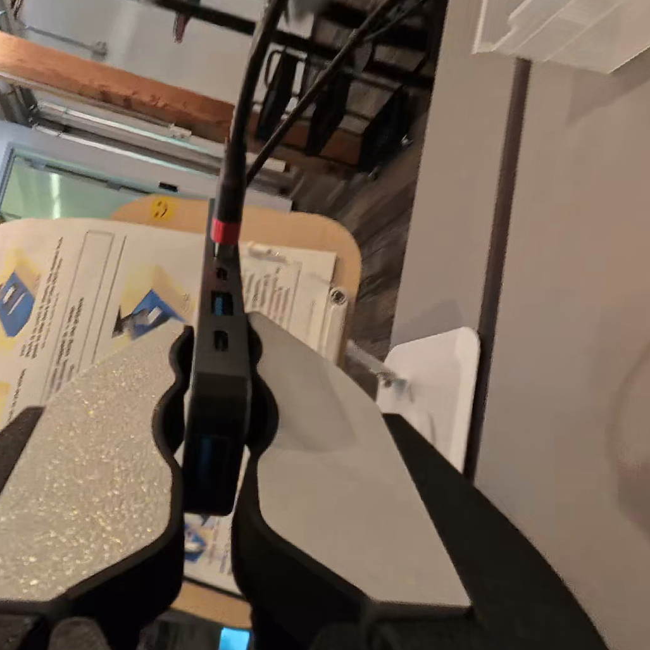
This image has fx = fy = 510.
pixel 447,447 depth from viewpoint	47.0 centimetres
range pixel 447,447 to pixel 241,361	40.7 centimetres
distance from camera to pixel 261,631	40.4 centimetres
pixel 241,361 behind pixel 437,591 (depth)	2.6 centimetres
pixel 522,95 distance from lens	53.3 centimetres
direct distance pixel 437,591–pixel 261,631	40.9 centimetres
